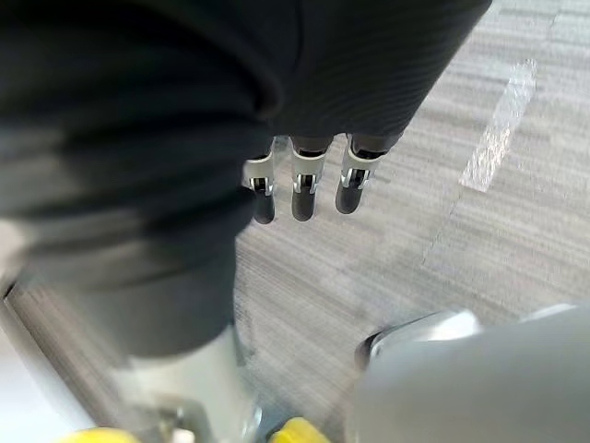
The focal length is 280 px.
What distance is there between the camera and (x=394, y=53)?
57 mm

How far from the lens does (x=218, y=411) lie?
0.267 feet

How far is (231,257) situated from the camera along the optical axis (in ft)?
0.23

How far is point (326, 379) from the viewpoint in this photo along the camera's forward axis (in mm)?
531

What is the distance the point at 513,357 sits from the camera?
15.1 centimetres

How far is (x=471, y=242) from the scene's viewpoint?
52.0 centimetres

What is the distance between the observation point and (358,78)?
6.2 cm

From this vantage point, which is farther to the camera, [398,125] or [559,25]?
[559,25]

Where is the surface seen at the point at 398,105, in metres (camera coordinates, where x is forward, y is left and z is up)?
(0.074, -0.030, 0.034)

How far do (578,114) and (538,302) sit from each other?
1.248 ft

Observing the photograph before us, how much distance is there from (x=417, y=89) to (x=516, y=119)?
2.252 ft

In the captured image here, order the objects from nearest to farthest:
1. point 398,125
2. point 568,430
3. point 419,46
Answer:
point 419,46 → point 398,125 → point 568,430

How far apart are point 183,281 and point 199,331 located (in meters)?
0.02

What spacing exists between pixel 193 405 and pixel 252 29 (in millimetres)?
89

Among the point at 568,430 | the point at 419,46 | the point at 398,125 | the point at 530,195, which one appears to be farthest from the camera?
the point at 530,195

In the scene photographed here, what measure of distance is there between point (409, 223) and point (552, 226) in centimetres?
23.4

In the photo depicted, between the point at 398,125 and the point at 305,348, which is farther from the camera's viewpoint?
the point at 305,348

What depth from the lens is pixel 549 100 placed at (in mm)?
547

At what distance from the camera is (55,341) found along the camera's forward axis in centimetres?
82.5

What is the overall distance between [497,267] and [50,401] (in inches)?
40.79

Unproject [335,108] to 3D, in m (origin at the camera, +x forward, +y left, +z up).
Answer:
(0.070, -0.012, 0.031)

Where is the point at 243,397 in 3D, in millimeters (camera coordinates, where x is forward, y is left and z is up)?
(91, 14, -54)

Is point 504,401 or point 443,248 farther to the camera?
point 443,248
